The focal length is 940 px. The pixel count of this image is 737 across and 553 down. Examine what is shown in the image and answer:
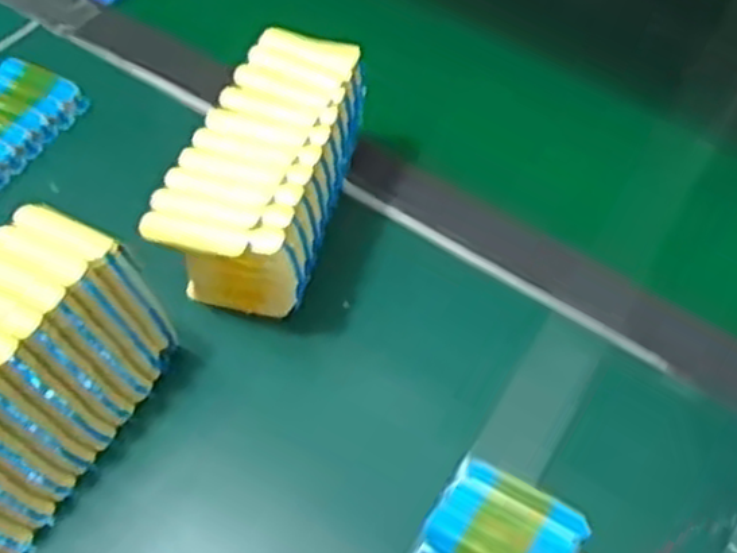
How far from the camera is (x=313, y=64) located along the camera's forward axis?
1.887 feet

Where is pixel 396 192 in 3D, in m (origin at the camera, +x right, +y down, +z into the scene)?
(0.022, -0.058, 0.630)

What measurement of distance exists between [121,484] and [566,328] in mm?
253

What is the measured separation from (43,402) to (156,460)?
0.074 m

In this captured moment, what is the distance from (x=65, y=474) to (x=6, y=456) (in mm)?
43

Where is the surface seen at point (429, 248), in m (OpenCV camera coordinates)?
(0.040, -0.018, 0.583)

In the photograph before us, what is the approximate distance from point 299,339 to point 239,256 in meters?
0.078

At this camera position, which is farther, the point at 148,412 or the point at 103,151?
the point at 103,151

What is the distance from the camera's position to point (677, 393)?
1.641ft

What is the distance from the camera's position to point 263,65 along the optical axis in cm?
58.3

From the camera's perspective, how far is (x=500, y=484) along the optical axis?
440 mm

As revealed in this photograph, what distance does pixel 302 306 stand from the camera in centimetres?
58.0

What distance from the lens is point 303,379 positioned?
561mm

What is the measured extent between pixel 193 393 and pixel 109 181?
185 millimetres

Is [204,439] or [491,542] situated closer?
[491,542]

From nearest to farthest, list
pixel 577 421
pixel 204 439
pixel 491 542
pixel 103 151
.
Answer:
pixel 491 542 → pixel 577 421 → pixel 204 439 → pixel 103 151

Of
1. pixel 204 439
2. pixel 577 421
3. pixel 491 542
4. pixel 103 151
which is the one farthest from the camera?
pixel 103 151

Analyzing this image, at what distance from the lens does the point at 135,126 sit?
69.2cm

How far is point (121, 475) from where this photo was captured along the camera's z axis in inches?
21.21

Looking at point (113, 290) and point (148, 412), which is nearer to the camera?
point (113, 290)

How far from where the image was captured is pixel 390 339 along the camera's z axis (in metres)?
0.562

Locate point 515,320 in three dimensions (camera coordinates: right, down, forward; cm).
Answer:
(8.8, 2.5, 54.2)

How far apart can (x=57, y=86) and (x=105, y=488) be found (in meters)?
0.290
